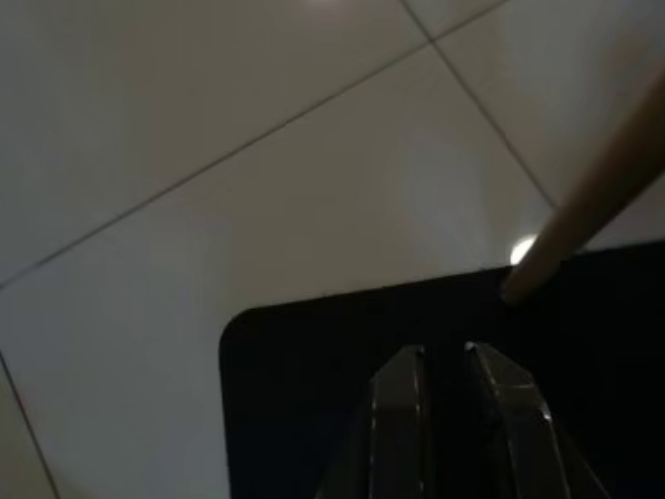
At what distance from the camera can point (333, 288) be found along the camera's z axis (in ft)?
2.301

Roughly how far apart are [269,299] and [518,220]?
267mm

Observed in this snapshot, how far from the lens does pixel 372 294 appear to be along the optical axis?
687mm

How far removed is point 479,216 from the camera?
710 mm

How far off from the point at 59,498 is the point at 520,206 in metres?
0.534

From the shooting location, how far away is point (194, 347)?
2.299 ft

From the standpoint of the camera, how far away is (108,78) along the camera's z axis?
0.833 meters

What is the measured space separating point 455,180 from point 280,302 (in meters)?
0.225

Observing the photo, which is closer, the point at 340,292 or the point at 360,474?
the point at 360,474

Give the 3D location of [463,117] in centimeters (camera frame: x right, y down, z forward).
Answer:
(14.5, -14.4, 75.0)

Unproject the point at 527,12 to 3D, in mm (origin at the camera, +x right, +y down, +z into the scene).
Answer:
(224, -272, 784)

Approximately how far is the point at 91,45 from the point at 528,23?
510 millimetres

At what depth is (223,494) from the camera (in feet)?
2.097

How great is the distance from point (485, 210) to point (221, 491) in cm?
38.1

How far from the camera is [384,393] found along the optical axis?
0.283 ft

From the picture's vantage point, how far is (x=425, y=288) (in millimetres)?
677

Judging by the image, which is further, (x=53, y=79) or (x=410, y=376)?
(x=53, y=79)

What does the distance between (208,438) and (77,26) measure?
0.517 metres

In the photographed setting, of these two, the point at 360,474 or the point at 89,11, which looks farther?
the point at 89,11

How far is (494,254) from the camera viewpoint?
683 millimetres

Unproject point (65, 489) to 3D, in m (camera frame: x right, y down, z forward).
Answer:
(-0.251, 0.228, 0.661)
